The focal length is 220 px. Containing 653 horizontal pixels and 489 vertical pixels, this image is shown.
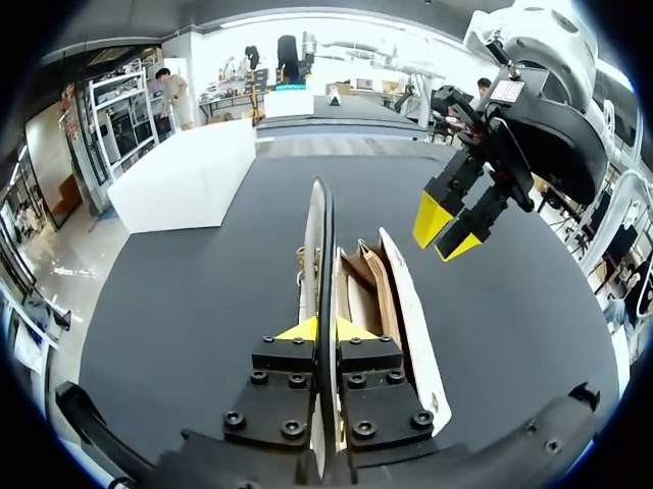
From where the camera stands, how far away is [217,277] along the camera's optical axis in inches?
12.94

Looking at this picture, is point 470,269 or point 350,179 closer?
point 470,269

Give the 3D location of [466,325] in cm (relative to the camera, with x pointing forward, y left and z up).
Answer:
(26.4, -21.7, -12.8)

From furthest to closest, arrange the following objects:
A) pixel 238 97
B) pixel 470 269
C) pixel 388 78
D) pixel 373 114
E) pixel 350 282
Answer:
1. pixel 238 97
2. pixel 388 78
3. pixel 373 114
4. pixel 470 269
5. pixel 350 282

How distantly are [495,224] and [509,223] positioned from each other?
0.257 ft

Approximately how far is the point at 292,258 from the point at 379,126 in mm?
1071

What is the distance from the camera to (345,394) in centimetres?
6.0

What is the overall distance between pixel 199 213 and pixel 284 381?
16.97 inches

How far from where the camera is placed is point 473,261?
1.182ft

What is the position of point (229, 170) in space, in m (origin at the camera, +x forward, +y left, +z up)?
(0.466, 0.235, 0.175)

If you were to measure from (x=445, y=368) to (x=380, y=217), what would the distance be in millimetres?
324

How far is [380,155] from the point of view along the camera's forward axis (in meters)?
0.73

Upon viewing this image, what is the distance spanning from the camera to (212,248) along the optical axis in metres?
0.38

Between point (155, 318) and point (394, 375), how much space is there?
37.1 cm

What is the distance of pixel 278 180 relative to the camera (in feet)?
1.86

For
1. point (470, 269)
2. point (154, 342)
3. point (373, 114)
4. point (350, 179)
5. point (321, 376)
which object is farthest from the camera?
point (373, 114)

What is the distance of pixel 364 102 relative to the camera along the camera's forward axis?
1.92 m

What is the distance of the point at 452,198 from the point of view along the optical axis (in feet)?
0.47

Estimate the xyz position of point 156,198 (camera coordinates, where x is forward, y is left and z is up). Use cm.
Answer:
(35.6, 36.8, 9.7)

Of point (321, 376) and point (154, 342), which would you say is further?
point (154, 342)

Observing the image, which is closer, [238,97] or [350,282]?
[350,282]

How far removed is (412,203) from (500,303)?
1.028 ft

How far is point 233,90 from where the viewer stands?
363.7 centimetres
